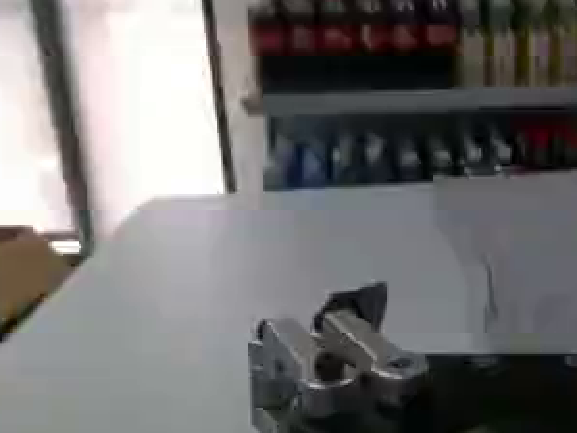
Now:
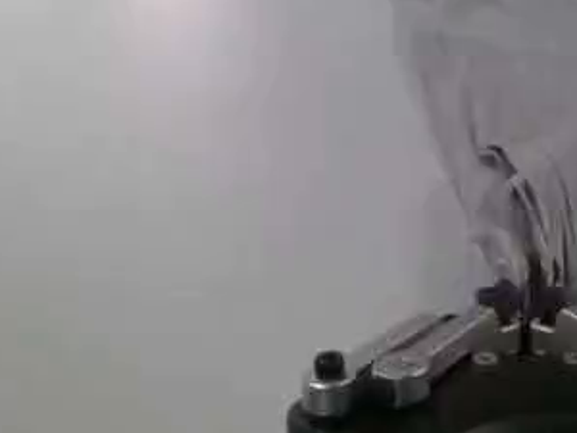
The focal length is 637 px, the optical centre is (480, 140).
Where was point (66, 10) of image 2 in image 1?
[63, 407]
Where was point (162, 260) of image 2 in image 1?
out of view
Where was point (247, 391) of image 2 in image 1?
out of view
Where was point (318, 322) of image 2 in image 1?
out of view
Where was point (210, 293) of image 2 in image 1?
out of view
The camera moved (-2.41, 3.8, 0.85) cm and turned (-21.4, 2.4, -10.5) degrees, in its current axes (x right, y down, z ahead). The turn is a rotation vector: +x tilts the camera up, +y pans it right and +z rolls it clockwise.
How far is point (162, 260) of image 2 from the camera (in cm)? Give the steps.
Match in image 1: out of view, so can't triangulate
Estimated depth ≈ 21.7 cm
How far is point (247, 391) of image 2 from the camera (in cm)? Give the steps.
Match in image 1: out of view, so can't triangulate
Estimated depth ≈ 18.7 cm
